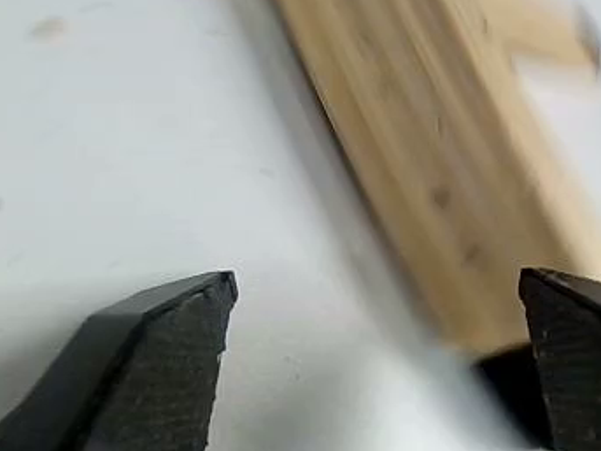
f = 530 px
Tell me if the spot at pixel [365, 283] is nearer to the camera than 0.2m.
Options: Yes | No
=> Yes
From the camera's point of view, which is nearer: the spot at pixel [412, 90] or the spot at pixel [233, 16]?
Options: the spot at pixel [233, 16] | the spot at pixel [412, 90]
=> the spot at pixel [412, 90]
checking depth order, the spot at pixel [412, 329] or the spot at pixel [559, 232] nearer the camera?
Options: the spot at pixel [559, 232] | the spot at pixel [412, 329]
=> the spot at pixel [559, 232]
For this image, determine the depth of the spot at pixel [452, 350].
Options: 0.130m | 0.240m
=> 0.130m
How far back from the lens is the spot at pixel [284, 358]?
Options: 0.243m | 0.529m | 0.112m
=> 0.112m
